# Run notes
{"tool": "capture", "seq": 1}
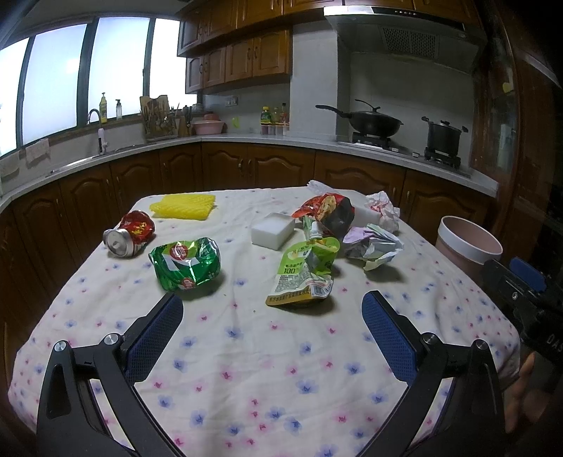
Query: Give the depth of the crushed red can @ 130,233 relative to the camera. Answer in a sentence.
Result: From where the picture was taken, the crushed red can @ 130,233 is about 29.6 cm away.
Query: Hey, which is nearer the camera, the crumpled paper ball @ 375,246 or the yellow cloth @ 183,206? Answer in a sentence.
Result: Looking at the crumpled paper ball @ 375,246 and the yellow cloth @ 183,206, the camera sits closer to the crumpled paper ball.
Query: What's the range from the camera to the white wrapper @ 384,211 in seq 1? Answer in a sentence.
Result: The white wrapper @ 384,211 in seq 1 appears at a camera distance of 38.4 cm.
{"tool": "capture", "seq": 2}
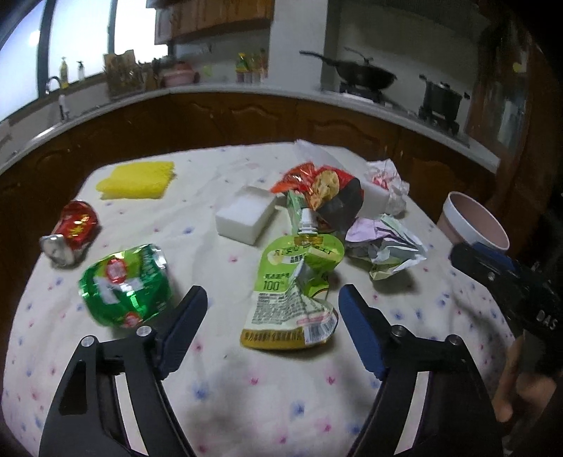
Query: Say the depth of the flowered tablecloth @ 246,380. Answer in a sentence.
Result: From where the picture was taken, the flowered tablecloth @ 246,380 is about 13.7 cm away.
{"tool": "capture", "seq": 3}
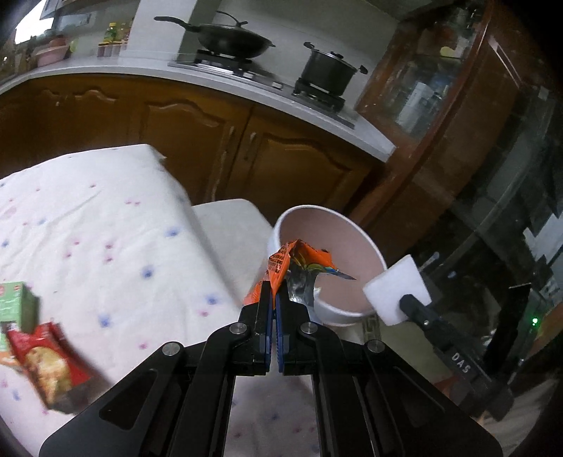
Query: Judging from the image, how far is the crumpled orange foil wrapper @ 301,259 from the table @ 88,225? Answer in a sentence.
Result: As the crow flies, the crumpled orange foil wrapper @ 301,259 to the table @ 88,225 is 25.6 cm.
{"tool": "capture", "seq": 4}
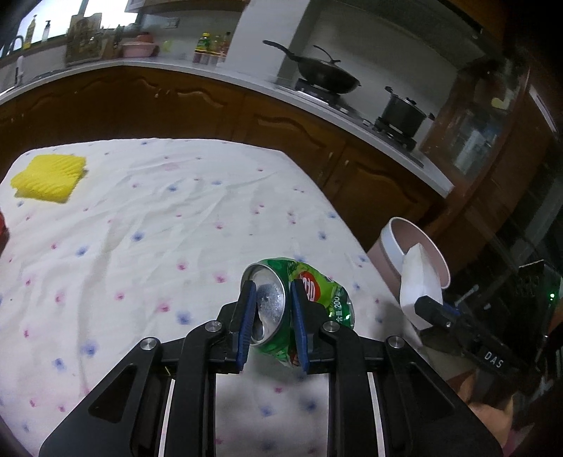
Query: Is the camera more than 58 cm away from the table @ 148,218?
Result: no
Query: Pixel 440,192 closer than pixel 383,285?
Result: no
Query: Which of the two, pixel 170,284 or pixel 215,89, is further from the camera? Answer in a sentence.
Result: Of pixel 170,284 and pixel 215,89, the more remote from the camera is pixel 215,89.
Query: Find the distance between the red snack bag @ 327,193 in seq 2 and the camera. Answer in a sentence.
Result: Looking through the camera, the red snack bag @ 327,193 in seq 2 is about 20.4 cm away.
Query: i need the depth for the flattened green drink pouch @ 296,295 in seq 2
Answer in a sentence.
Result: From the lens, the flattened green drink pouch @ 296,295 in seq 2 is about 16.1 cm away.
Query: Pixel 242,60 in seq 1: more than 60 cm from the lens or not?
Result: yes
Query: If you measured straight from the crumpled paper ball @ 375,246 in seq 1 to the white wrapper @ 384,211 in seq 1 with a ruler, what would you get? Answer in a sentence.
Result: The distance from the crumpled paper ball @ 375,246 in seq 1 to the white wrapper @ 384,211 in seq 1 is 15.3 cm.
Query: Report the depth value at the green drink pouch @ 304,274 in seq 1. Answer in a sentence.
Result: From where the picture was taken, the green drink pouch @ 304,274 in seq 1 is about 24.2 cm away.
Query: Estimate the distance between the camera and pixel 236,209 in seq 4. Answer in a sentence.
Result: The distance from the camera to pixel 236,209 in seq 4 comes out to 30.4 cm.
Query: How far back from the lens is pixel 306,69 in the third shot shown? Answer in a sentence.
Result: Pixel 306,69 in the third shot shown lies at roughly 69.7 cm from the camera.
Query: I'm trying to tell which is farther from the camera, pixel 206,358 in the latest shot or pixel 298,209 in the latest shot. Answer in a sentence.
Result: Comparing pixel 298,209 in the latest shot and pixel 206,358 in the latest shot, the more distant object is pixel 298,209 in the latest shot.
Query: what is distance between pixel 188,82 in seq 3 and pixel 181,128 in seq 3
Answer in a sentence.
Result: Pixel 188,82 in seq 3 and pixel 181,128 in seq 3 are 16.6 cm apart.
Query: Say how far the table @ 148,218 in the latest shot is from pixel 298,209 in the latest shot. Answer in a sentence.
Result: A string stretched from the table @ 148,218 in the latest shot to pixel 298,209 in the latest shot would measure 23.0 cm.
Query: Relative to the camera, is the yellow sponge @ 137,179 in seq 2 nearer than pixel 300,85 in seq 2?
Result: yes
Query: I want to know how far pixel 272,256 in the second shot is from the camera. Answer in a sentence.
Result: Pixel 272,256 in the second shot has a depth from the camera of 22.2 cm.
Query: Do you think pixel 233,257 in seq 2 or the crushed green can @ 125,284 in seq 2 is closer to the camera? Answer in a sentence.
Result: Checking pixel 233,257 in seq 2 against the crushed green can @ 125,284 in seq 2, the one with less depth is the crushed green can @ 125,284 in seq 2.
